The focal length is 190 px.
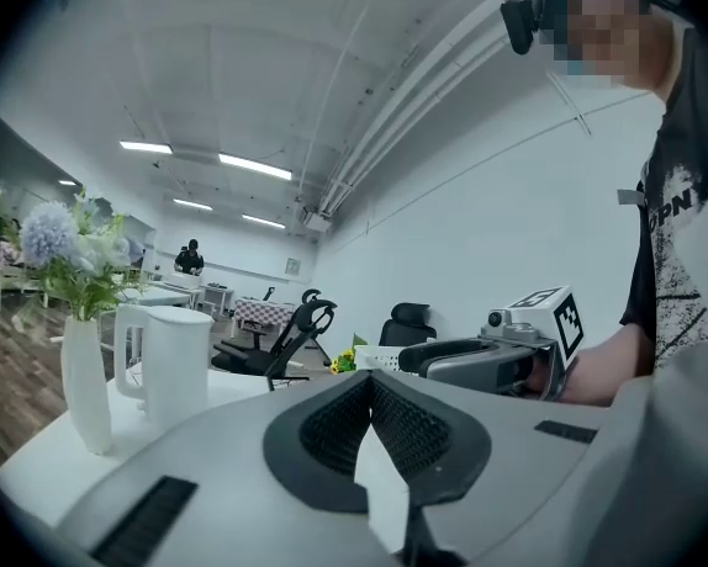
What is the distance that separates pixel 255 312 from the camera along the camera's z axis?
3381 millimetres

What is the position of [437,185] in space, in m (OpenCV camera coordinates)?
(0.718, -0.862, 1.418)

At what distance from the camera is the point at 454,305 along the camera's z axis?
1.095m

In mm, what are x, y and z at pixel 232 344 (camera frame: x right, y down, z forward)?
(-877, 439, 1199)

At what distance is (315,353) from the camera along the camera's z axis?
3.626 metres

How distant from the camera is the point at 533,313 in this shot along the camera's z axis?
137mm

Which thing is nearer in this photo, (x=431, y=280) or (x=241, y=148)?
(x=431, y=280)

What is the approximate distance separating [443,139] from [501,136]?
0.689 m

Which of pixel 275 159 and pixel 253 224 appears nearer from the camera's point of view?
pixel 275 159

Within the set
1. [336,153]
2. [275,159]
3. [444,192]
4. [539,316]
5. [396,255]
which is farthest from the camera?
[275,159]

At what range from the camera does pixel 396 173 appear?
2.163 metres

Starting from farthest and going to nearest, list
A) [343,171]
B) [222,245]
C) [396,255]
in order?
[222,245] → [343,171] → [396,255]

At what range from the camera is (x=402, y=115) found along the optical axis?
1.285 metres

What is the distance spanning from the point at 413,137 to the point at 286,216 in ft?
14.902

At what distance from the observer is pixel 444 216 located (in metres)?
1.299

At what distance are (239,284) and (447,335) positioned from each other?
20.046 ft

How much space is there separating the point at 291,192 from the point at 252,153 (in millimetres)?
1371

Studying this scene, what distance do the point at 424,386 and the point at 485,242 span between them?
3.885ft

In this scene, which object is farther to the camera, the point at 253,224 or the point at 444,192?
the point at 253,224

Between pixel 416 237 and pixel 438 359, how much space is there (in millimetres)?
1613

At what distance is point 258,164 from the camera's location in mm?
2406

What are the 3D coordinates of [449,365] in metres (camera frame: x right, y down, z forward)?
(0.069, 0.061, 0.121)

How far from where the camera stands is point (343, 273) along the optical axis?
10.870 feet
